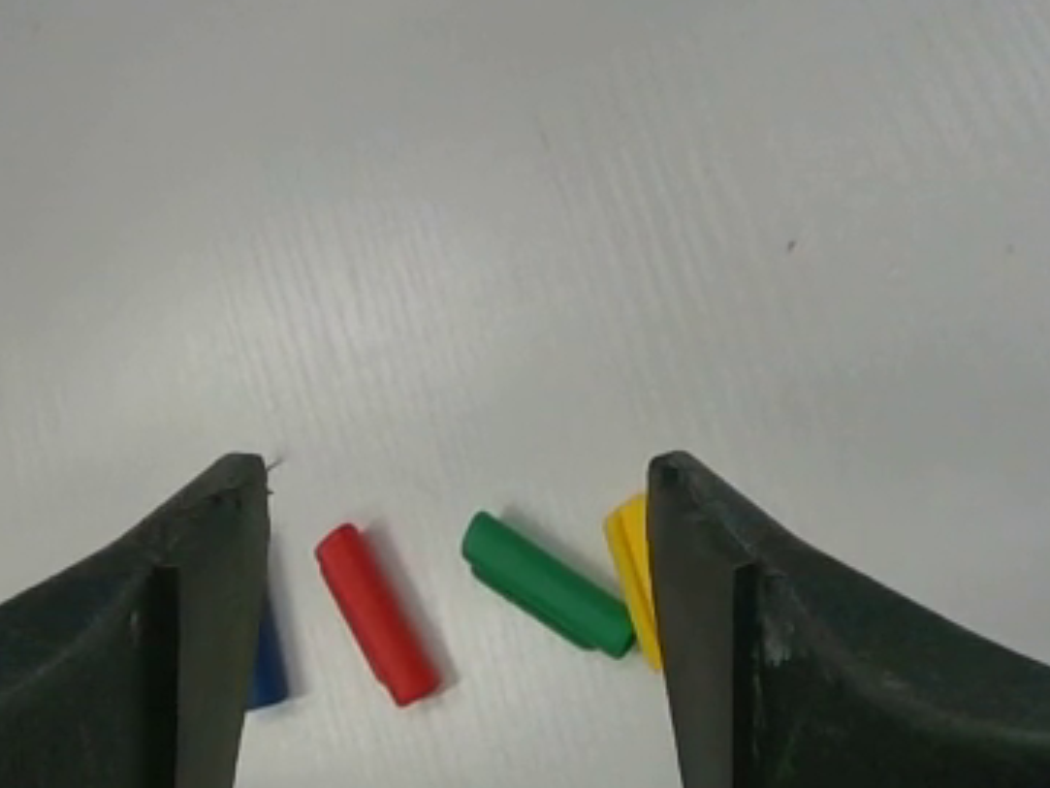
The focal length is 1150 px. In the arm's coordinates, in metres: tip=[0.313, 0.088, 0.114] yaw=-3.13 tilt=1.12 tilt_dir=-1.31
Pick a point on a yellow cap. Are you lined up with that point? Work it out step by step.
Yellow cap: pixel (623, 519)
Where the gripper would land if it went straight down: (677, 503)
Gap right in the picture ≈ -0.009 m
Gap up in the picture ≈ -0.004 m
Picture right, in the arm's axes = (cos(yaw), sin(yaw)) = (cos(-3.13), sin(-3.13)) = (-1.000, -0.012)
Picture up, in the arm's axes = (-sin(yaw), cos(yaw)) = (0.012, -1.000)
Move = gap right × picture right + gap up × picture up = -0.009 × (-1.000, -0.012) + (-0.004) × (0.012, -1.000) = (0.009, 0.004) m
New position = tip + move = (0.313, 0.088) + (0.009, 0.004) = (0.322, 0.092) m
Distance to move = √(0.009² + 0.004²) = 0.010 m
Lined up (within 0.02 m)? 0.010 < 0.02, so yes
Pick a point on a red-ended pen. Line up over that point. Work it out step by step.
Red-ended pen: pixel (359, 583)
Where the gripper would land if it went straight down: (677, 503)
Gap right in the picture ≈ -0.071 m
Gap up in the picture ≈ -0.017 m
Picture right, in the arm's axes = (cos(yaw), sin(yaw)) = (cos(-3.13), sin(-3.13)) = (-1.000, -0.012)
Picture up, in the arm's axes = (-sin(yaw), cos(yaw)) = (0.012, -1.000)
Move = gap right × picture right + gap up × picture up = -0.071 × (-1.000, -0.012) + (-0.017) × (0.012, -1.000) = (0.071, 0.018) m
New position = tip + move = (0.313, 0.088) + (0.071, 0.018) = (0.384, 0.106) m
Distance to move = √(0.071² + 0.018²) = 0.073 m
Lined up already (within 0.02 m)? 0.073 ≥ 0.02, so no
